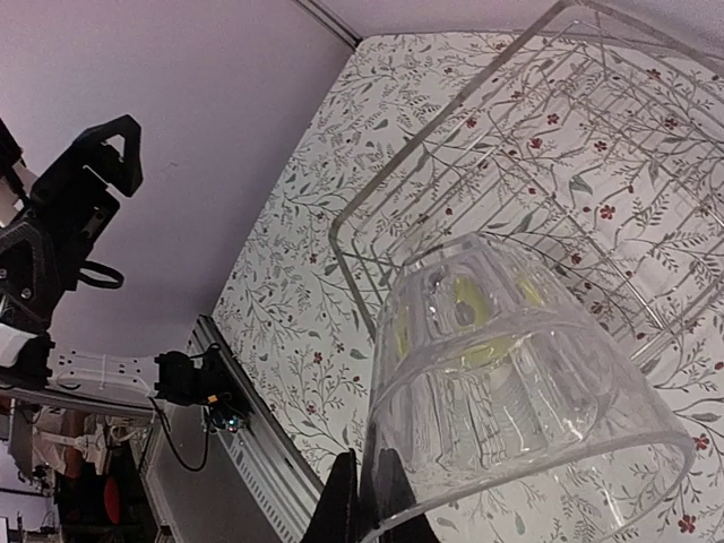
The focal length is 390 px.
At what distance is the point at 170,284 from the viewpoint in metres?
0.769

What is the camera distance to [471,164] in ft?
1.547

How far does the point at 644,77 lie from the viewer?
0.332 m

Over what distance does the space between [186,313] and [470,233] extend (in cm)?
67.0

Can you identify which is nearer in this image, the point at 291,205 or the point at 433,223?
the point at 433,223

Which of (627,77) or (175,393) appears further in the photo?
(175,393)

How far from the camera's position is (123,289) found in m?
0.701

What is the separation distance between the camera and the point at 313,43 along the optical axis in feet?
2.443

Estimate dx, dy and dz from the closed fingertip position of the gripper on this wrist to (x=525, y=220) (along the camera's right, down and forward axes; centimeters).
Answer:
(17.8, -10.7, 30.8)

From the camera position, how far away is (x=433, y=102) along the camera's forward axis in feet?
1.788

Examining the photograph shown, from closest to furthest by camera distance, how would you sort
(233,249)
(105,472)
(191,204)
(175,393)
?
(175,393)
(191,204)
(233,249)
(105,472)

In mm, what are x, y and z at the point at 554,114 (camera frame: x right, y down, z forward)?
(233, -189, 406)

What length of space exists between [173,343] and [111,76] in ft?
1.956

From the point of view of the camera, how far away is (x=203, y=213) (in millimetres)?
757

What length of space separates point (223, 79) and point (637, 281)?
29.74 inches

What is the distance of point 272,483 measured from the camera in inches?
21.23

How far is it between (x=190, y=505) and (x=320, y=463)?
45.2 cm

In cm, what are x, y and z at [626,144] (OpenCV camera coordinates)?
(28.5, -13.6, 33.8)

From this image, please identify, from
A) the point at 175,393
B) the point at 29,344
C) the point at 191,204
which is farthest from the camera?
the point at 191,204

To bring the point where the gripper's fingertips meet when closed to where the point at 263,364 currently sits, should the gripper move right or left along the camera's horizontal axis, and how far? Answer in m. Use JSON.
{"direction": "left", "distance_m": 0.174}

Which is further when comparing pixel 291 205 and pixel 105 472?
pixel 105 472

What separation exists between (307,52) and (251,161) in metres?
0.270

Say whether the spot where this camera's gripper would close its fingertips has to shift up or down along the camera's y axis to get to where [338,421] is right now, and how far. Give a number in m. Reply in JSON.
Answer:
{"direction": "down", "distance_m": 0.153}

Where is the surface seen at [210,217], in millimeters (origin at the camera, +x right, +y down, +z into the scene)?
(-324, -110, 772)

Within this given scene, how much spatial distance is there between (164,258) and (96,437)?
3.187 ft

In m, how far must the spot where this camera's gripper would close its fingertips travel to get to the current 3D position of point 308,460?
0.478

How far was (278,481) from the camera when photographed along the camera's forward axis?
531 mm
